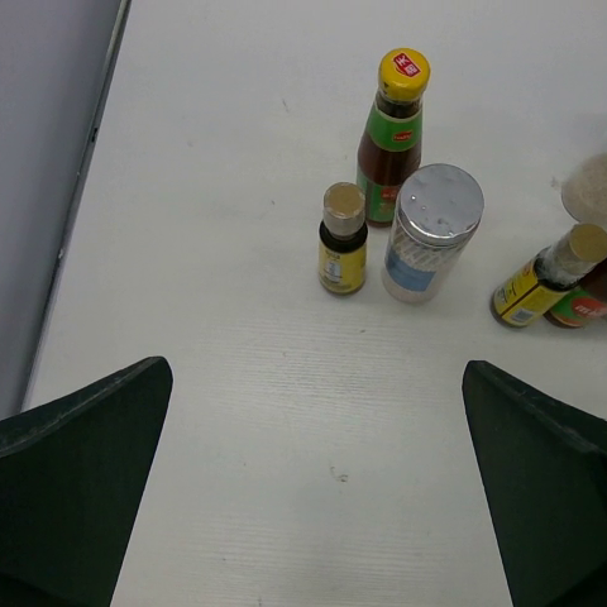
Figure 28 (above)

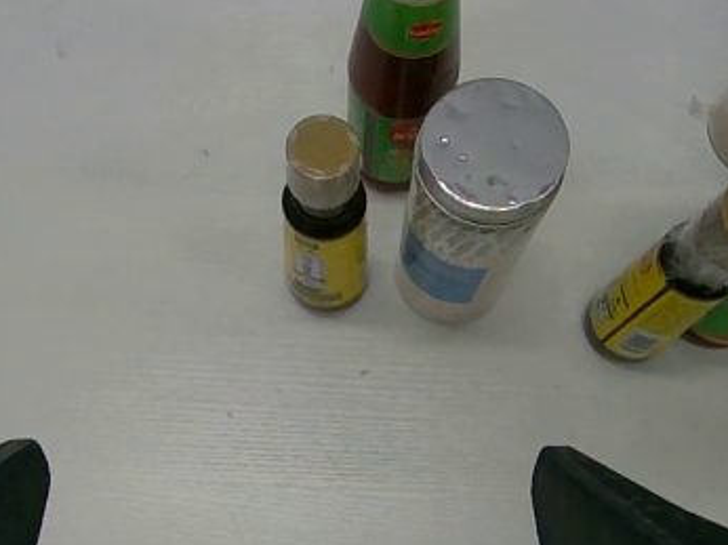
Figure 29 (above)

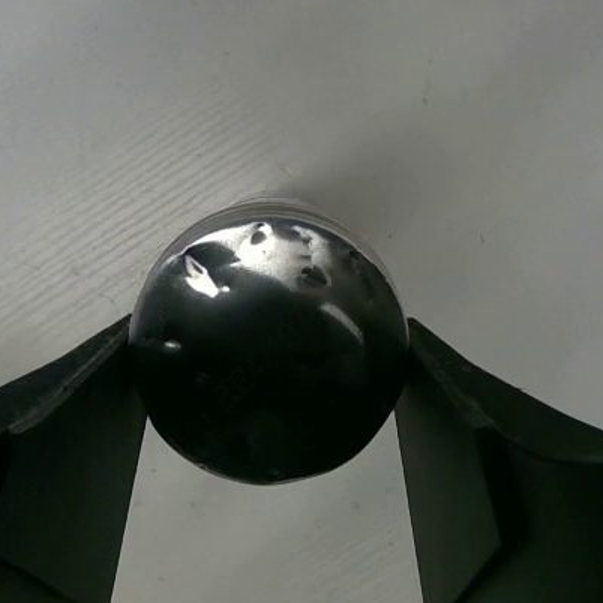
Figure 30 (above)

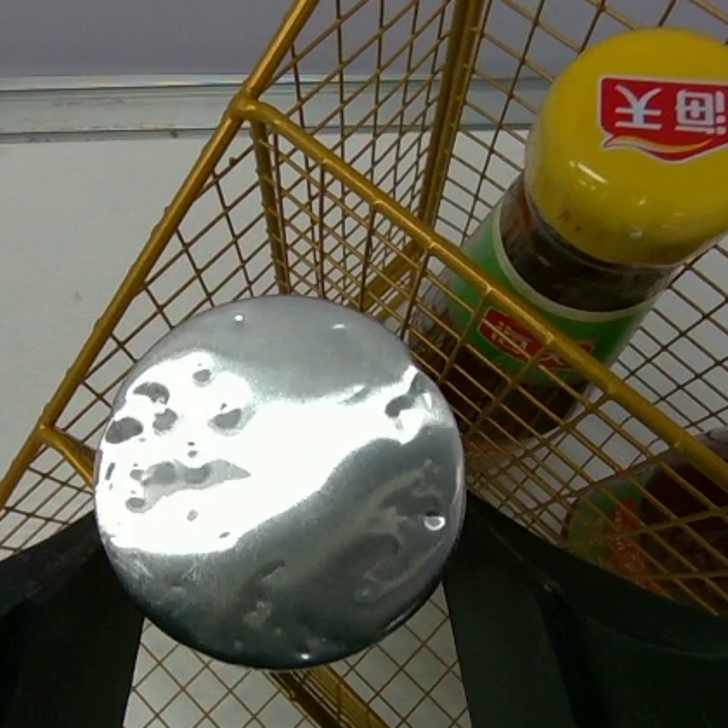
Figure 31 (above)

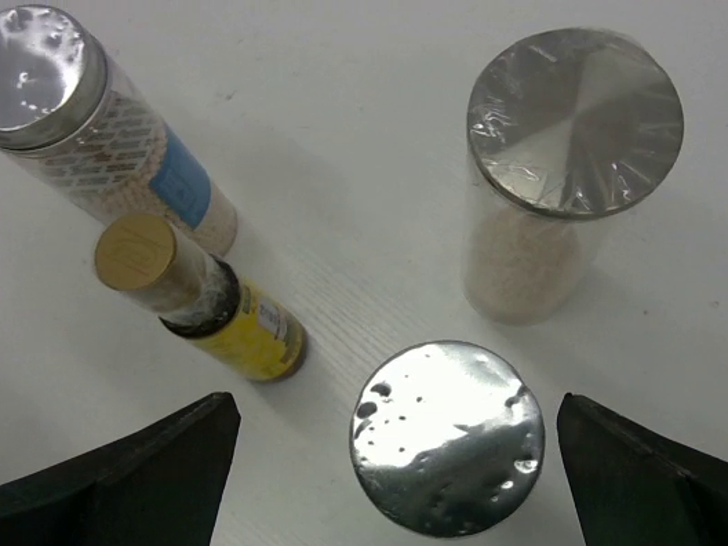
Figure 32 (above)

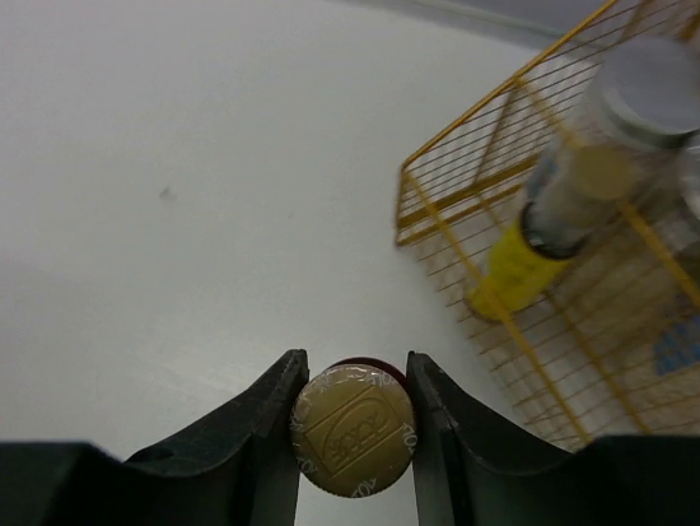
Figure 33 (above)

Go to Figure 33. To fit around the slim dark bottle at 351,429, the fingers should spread twenty-eight millimetres.
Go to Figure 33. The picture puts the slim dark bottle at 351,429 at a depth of one hundred ten millimetres.
